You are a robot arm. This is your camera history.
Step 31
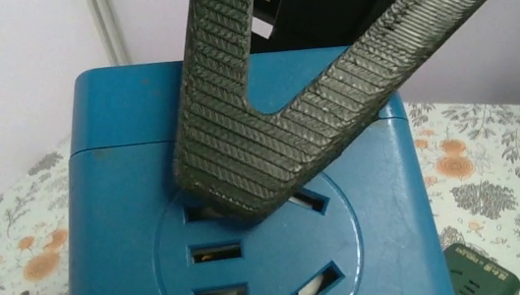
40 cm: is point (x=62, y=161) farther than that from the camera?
yes
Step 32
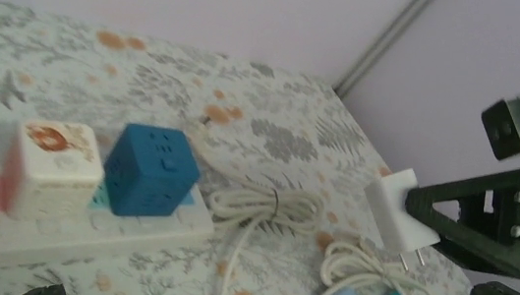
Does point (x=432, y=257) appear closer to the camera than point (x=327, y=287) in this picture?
no
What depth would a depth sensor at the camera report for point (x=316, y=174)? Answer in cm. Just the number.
65.9
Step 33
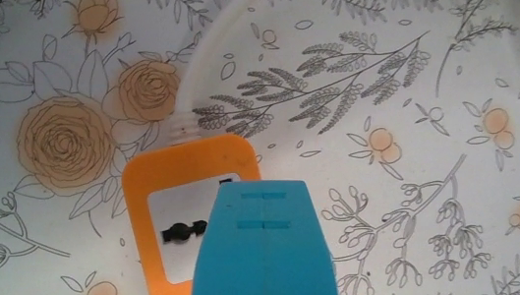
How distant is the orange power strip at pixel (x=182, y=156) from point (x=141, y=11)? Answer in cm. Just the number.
7.1
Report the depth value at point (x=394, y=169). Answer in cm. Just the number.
19.3
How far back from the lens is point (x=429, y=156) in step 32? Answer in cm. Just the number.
82.0
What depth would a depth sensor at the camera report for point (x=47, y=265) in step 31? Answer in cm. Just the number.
46.7
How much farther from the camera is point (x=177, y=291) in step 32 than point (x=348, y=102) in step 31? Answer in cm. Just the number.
32.0
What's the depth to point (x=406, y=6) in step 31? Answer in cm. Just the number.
7.0
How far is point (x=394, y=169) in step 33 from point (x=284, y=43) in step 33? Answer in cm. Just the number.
7.4
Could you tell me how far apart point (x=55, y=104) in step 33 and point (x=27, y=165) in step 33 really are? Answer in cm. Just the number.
2.8
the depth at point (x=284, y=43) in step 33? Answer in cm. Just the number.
18.7
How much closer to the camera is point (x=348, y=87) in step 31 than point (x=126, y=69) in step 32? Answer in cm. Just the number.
50.5
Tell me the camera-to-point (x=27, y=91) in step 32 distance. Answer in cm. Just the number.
45.0
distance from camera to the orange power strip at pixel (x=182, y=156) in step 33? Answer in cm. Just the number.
15.1
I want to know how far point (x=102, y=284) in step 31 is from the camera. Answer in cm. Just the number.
6.4
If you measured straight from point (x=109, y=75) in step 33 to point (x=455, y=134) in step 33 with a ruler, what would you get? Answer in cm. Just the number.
15.6
